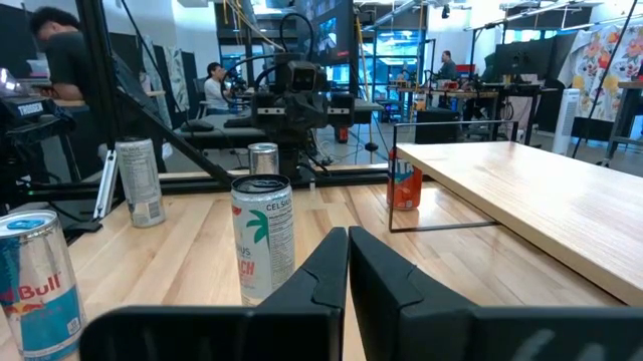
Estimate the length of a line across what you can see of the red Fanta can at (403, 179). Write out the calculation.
Actual span ~ 6.2 cm
Endpoints: (388, 179), (421, 180)
Span in pixels = sqrt((421 - 388)**2 + (180 - 179)**2) = 33 px
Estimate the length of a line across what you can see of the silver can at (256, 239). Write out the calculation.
Actual span ~ 5.4 cm
Endpoints: (235, 241), (293, 238)
Span in pixels = sqrt((293 - 235)**2 + (241 - 238)**2) = 58 px
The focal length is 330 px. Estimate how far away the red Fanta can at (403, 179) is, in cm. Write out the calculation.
Depth = focal length * actual span / span in pixels = 330 * 6.2 / 33 = 62.0 cm
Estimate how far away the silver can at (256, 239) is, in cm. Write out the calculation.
Depth = focal length * actual span / span in pixels = 330 * 5.4 / 58 = 30.7 cm
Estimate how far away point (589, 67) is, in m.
3.471
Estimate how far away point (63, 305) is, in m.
0.296
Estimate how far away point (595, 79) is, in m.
3.412
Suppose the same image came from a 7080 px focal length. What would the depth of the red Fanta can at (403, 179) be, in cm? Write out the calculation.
Depth = focal length * actual span / span in pixels = 7080 * 6.2 / 33 = 1330.2 cm
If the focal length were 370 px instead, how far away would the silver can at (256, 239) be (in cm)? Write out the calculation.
Depth = focal length * actual span / span in pixels = 370 * 5.4 / 58 = 34.4 cm
